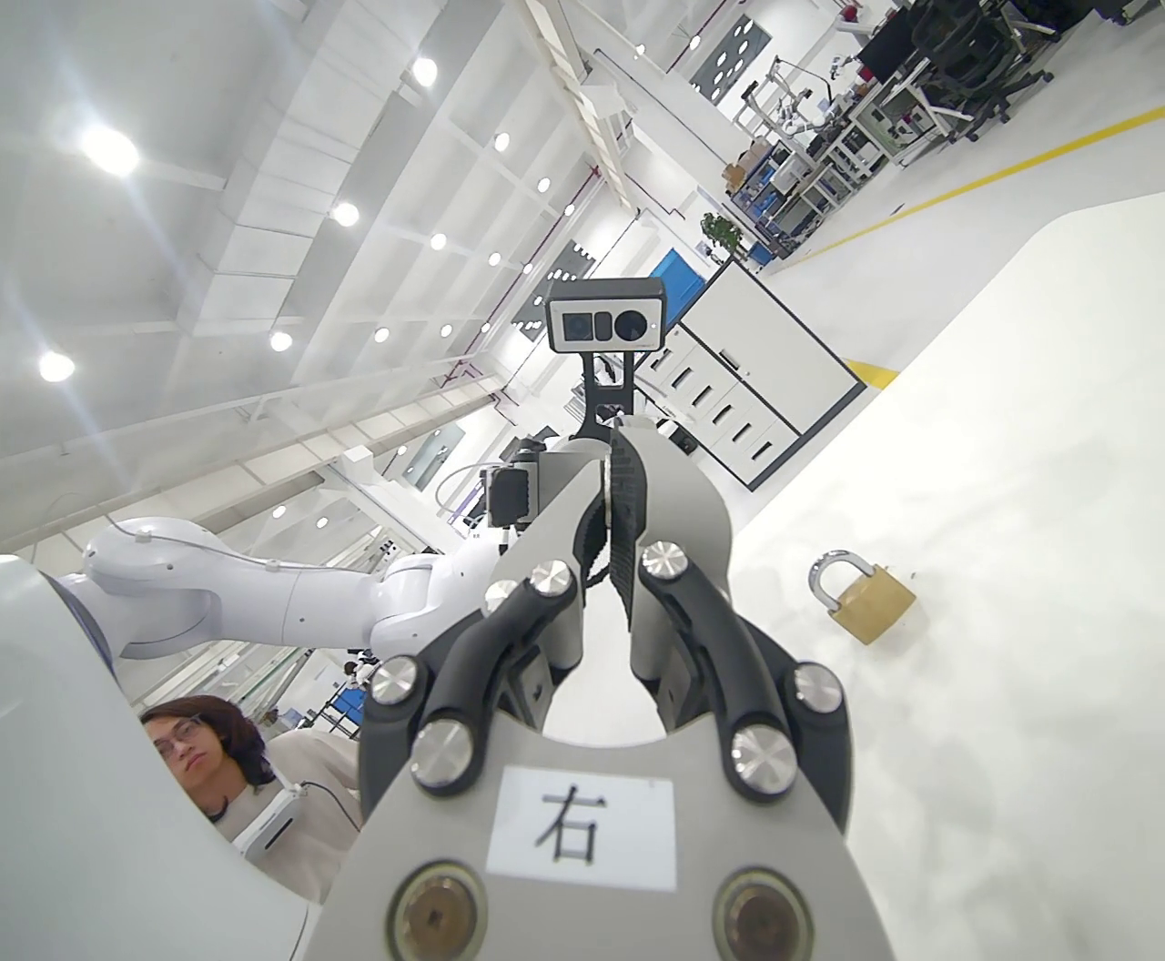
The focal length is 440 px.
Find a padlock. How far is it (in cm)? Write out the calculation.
Pixel: (868, 606)
Opposite edges: (832, 618), (879, 566)
Size in the image = sqrt((879 - 832)^2 + (618 - 566)^2) = 70 px
Real size ≈ 4.5 cm
Depth = focal length * real size / size in the image = 440 * 4.5 / 70 = 28.3 cm
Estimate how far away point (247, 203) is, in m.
2.72
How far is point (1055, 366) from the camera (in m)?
0.28
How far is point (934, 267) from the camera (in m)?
2.40
